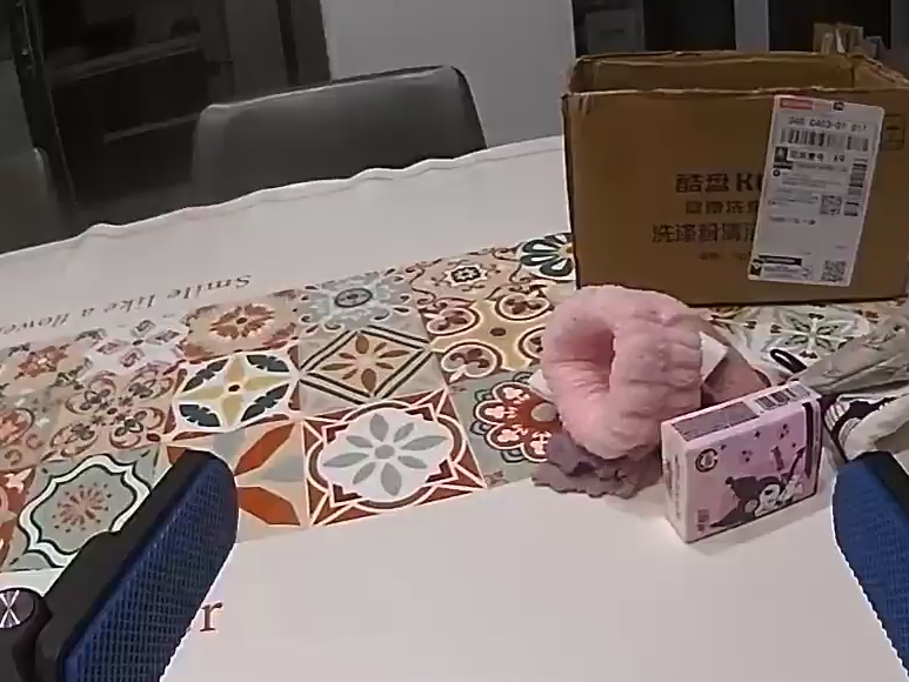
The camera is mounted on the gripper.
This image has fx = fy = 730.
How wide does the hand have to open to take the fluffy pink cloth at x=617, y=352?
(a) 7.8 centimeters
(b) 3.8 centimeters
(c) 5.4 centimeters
a

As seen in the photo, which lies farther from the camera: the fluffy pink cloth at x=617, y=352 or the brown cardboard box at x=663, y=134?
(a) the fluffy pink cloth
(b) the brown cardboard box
b

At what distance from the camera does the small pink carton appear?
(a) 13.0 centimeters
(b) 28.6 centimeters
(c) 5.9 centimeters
b

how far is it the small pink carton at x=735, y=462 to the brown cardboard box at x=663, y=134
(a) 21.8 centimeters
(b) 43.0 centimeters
a

